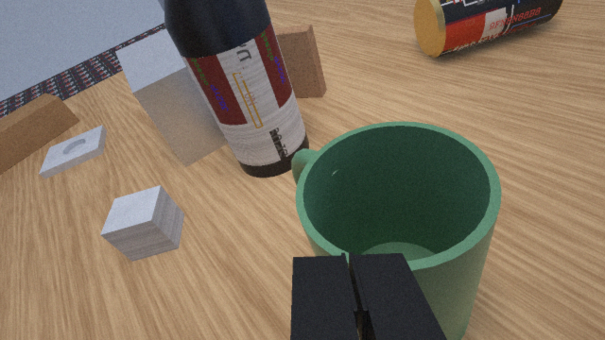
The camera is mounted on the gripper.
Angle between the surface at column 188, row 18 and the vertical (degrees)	29
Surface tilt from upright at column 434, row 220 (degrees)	0
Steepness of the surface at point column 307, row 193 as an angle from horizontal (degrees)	89
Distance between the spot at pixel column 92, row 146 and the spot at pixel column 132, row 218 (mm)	210
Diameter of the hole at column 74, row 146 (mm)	29
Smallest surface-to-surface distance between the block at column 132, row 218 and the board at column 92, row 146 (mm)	162
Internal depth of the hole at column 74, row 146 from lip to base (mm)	6
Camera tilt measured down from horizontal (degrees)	42
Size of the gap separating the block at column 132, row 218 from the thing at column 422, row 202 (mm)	108
